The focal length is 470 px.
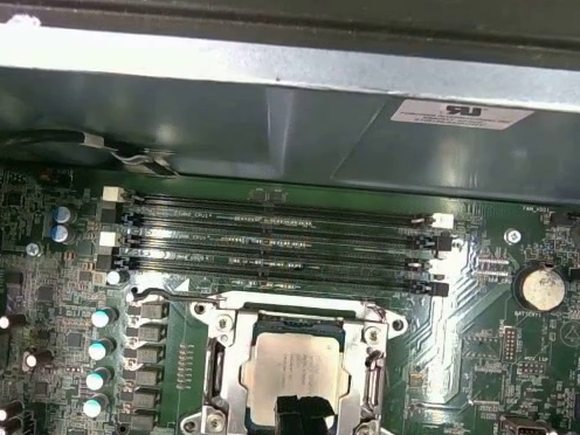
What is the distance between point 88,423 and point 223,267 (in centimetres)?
9.9

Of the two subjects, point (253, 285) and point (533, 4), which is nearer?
point (533, 4)

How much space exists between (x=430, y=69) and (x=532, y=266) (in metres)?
0.180

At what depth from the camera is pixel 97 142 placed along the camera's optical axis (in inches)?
7.09

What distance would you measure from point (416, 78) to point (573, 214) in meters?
0.188

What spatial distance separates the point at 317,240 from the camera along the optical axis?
22.0cm

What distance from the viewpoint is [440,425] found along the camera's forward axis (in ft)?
0.713

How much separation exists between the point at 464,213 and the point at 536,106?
0.514ft

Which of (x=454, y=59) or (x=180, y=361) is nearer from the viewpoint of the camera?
(x=454, y=59)

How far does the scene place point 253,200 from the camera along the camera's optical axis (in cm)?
22.1

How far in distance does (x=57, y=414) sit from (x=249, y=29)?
0.211 m

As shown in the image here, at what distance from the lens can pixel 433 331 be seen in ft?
0.724

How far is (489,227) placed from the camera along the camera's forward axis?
0.226 meters

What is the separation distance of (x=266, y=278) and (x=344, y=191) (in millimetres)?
55

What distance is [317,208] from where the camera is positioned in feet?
0.727

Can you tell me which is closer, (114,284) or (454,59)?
(454,59)

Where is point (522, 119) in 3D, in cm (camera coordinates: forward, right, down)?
(11.5, 5.6, -2.4)

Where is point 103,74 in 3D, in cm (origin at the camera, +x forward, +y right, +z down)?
(7.5, -3.0, -2.3)

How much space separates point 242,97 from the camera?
123mm

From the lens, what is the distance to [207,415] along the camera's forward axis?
20.9 cm

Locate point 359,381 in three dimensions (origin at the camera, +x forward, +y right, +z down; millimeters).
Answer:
(211, 32, 76)
